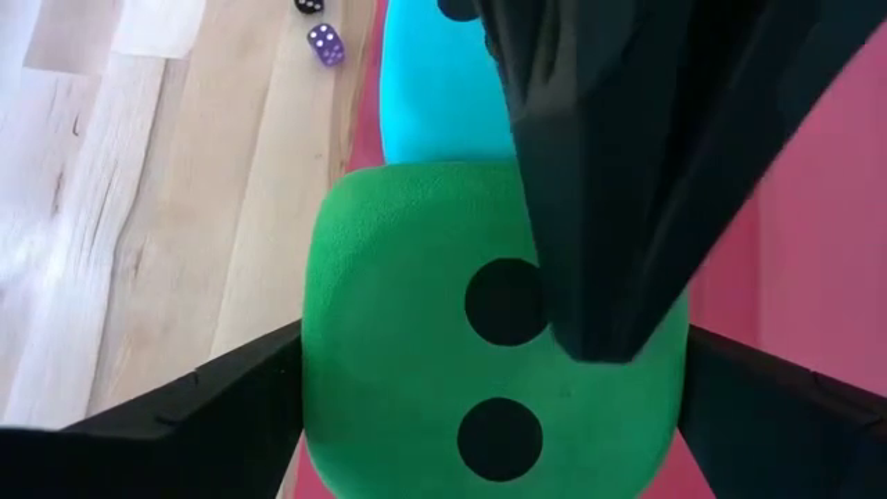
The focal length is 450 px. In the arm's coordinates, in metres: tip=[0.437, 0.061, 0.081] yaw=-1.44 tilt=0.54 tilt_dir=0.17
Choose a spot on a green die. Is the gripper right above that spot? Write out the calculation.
Green die: pixel (487, 333)
Spot straight below the gripper: (488, 331)
Error right in the picture ≈ -0.001 m
Error up in the picture ≈ -0.001 m
Picture right, in the arm's axes = (cos(yaw), sin(yaw)) = (cos(-1.44), sin(-1.44)) = (0.130, -0.991)
Picture up, in the arm's axes = (-sin(yaw), cos(yaw)) = (0.991, 0.130)
Move = error right × picture right + error up × picture up = -0.001 × (0.130, -0.991) + (-0.001) × (0.991, 0.130) = (-0.001, 0.001) m
New position = tip + move = (0.437, 0.061) + (-0.001, 0.001) = (0.436, 0.062) m
Distance to move = √((-0.001)² + 0.001²) = 0.001 m
Lined up (within 0.02 m)? 0.001 < 0.02, so yes
